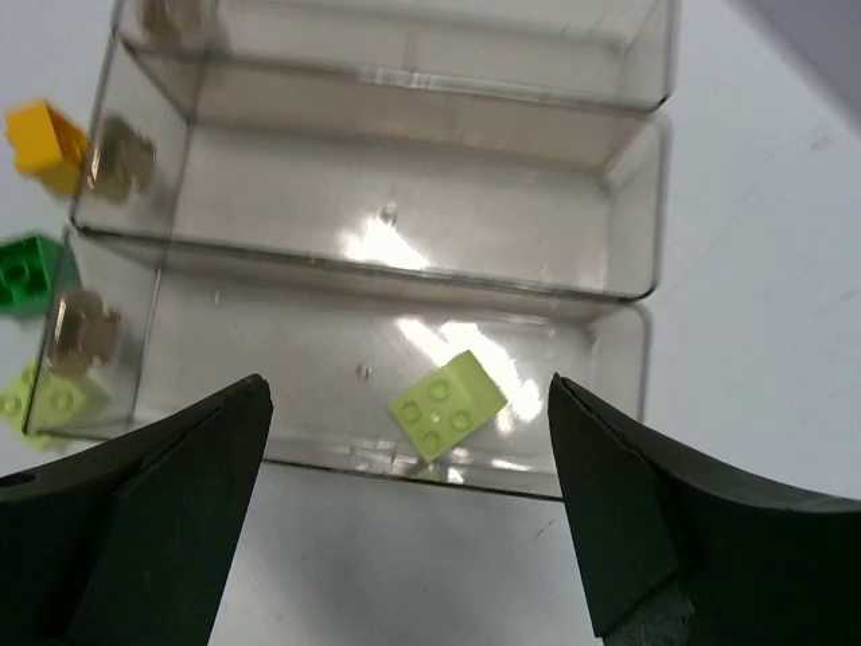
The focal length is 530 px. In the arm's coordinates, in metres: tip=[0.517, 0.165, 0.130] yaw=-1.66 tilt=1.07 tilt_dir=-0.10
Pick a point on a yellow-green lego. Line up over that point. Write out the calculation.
Yellow-green lego: at (63, 400)
Where the gripper would land: (410, 402)
Offset right in the picture ≈ -0.136 m
Offset up in the picture ≈ -0.002 m
Picture right, in the arm's axes = (cos(yaw), sin(yaw)) = (cos(-1.66), sin(-1.66)) = (-0.089, -0.996)
Picture up, in the arm's axes = (-sin(yaw), cos(yaw)) = (0.996, -0.089)
Move = offset right × picture right + offset up × picture up = -0.136 × (-0.089, -0.996) + (-0.002) × (0.996, -0.089) = (0.010, 0.136) m
New position = tip + move = (0.517, 0.165) + (0.010, 0.136) = (0.527, 0.301) m
Length of the move = √(0.010² + 0.136²) = 0.136 m
Lined up to begin with (within 0.02 m)? 0.136 ≥ 0.02, so no
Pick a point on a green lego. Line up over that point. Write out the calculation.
Green lego: at (455, 397)
Where the gripper would land: (410, 402)
Offset right in the picture ≈ 0.020 m
Offset up in the picture ≈ 0.003 m
Picture right, in the arm's axes = (cos(yaw), sin(yaw)) = (cos(-1.66), sin(-1.66)) = (-0.089, -0.996)
Picture up, in the arm's axes = (-sin(yaw), cos(yaw)) = (0.996, -0.089)
Move = offset right × picture right + offset up × picture up = 0.020 × (-0.089, -0.996) + 0.003 × (0.996, -0.089) = (0.001, -0.020) m
New position = tip + move = (0.517, 0.165) + (0.001, -0.020) = (0.518, 0.145) m
Length of the move = √(0.001² + (-0.020)²) = 0.02002 m
Lined up to begin with (within 0.02 m)? 0.02002 ≥ 0.02, so no
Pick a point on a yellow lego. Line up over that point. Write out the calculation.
Yellow lego: at (49, 144)
Where the gripper would land: (410, 402)
Offset right in the picture ≈ -0.168 m
Offset up in the picture ≈ 0.115 m
Picture right, in the arm's axes = (cos(yaw), sin(yaw)) = (cos(-1.66), sin(-1.66)) = (-0.089, -0.996)
Picture up, in the arm's axes = (-sin(yaw), cos(yaw)) = (0.996, -0.089)
Move = offset right × picture right + offset up × picture up = -0.168 × (-0.089, -0.996) + 0.115 × (0.996, -0.089) = (0.129, 0.157) m
New position = tip + move = (0.517, 0.165) + (0.129, 0.157) = (0.646, 0.322) m
Length of the move = √(0.129² + 0.157²) = 0.203 m
Lined up to begin with (within 0.02 m)? 0.203 ≥ 0.02, so no
